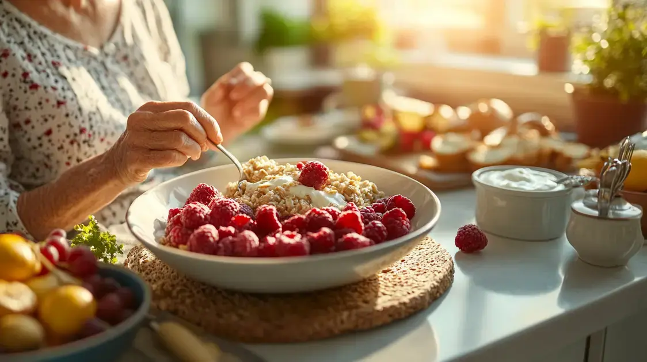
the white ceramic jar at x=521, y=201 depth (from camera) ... 88.6 cm
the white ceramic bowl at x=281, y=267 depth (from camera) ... 65.9 cm
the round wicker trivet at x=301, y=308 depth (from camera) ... 70.9 cm
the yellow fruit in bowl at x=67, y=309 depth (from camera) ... 60.4 cm
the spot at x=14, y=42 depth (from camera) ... 97.9 cm
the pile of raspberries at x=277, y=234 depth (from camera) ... 71.3 cm
